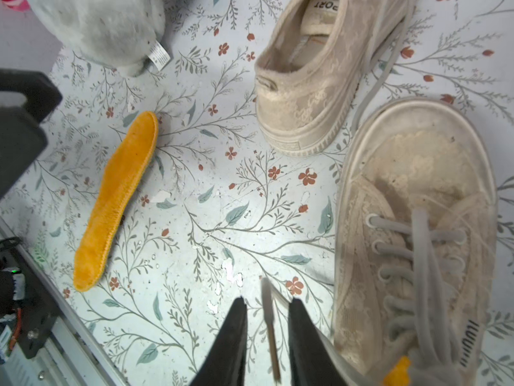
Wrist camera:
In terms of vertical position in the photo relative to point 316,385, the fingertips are further up.
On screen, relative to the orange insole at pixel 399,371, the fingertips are higher.
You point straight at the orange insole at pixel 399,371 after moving 6 cm to the right and 3 cm down.
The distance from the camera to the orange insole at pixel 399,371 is 10 cm.
